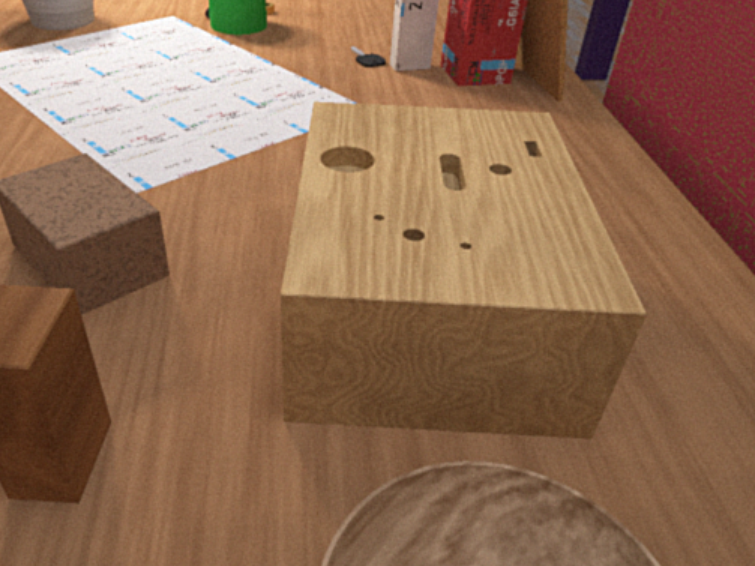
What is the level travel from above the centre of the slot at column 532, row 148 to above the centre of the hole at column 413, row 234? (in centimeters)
10.4 centimeters
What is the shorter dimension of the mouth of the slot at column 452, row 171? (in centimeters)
1.0 centimeters
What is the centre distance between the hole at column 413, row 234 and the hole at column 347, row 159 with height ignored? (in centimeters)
6.9 centimeters
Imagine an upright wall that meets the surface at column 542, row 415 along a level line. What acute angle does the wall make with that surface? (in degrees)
0 degrees
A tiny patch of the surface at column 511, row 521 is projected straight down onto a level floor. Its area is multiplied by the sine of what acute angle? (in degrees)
36 degrees
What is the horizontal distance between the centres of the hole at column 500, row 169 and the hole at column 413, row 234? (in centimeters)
7.4 centimeters
